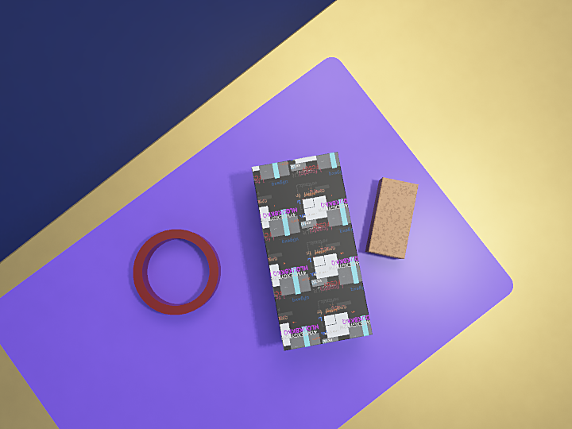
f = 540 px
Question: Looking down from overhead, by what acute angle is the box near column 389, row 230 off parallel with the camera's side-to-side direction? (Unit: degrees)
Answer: 78

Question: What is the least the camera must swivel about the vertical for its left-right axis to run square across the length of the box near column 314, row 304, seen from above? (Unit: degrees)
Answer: 11

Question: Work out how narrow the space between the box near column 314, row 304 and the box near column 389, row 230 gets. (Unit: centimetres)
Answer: 1.9

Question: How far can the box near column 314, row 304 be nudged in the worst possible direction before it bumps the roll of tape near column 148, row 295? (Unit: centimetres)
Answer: 5.8

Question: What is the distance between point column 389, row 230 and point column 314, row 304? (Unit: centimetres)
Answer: 12.6

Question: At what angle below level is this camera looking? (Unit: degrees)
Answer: 85

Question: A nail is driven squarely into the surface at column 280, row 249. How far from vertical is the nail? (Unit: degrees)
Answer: 0

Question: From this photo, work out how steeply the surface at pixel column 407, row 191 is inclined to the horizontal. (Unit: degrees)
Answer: 0

